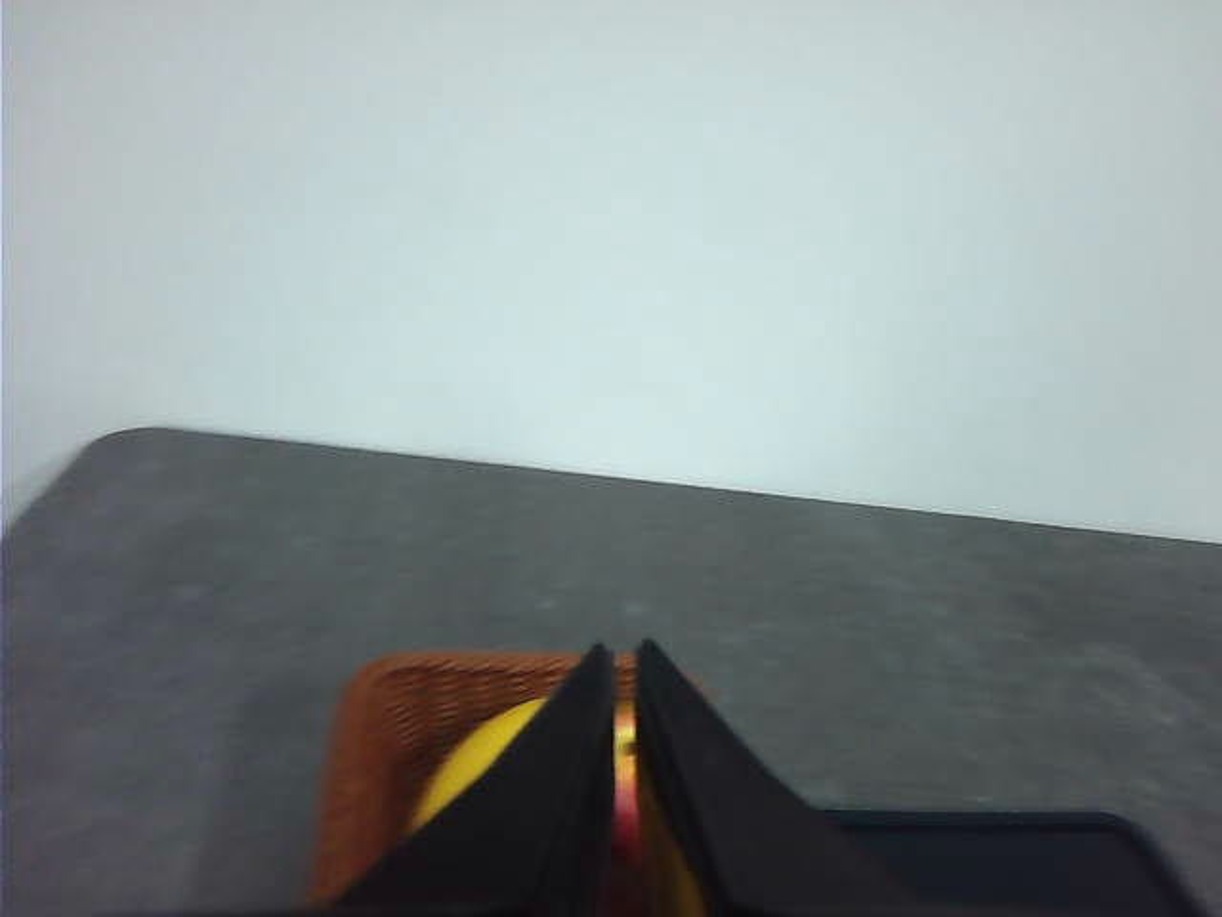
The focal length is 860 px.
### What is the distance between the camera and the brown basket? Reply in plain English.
From the lens, the brown basket is about 0.454 meters away.

